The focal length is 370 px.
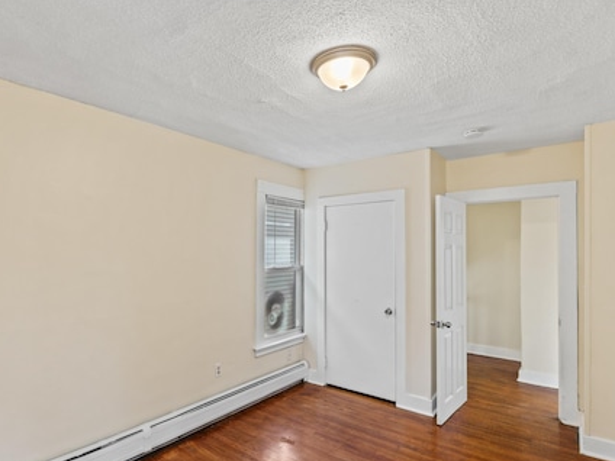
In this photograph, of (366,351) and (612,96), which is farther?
(366,351)

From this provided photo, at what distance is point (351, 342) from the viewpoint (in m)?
3.94

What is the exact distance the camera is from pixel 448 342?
359 cm

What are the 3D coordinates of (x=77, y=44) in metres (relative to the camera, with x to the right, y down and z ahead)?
(-1.08, -0.87, 1.59)

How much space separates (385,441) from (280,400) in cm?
109

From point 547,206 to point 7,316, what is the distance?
526 cm

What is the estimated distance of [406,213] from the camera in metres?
3.71

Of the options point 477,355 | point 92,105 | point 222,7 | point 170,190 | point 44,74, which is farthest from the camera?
point 477,355

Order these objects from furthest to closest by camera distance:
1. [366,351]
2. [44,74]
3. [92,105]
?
[366,351], [92,105], [44,74]

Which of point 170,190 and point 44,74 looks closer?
point 44,74

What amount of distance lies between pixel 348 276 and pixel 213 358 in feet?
5.50

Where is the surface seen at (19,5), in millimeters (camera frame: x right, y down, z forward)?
(-1131, -885, 1297)

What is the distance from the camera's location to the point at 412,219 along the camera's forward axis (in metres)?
3.68

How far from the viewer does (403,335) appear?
12.0 feet

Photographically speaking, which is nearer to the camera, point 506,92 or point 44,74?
point 44,74

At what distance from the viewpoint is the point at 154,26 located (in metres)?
1.51

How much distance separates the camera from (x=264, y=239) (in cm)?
372

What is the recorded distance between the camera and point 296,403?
3536 mm

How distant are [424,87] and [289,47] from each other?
922 mm

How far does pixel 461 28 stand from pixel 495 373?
4.39m

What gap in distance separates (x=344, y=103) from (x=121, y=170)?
159 centimetres

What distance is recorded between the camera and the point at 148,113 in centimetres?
244

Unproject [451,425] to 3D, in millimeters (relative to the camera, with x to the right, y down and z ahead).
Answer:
(1190, 1681, 3311)
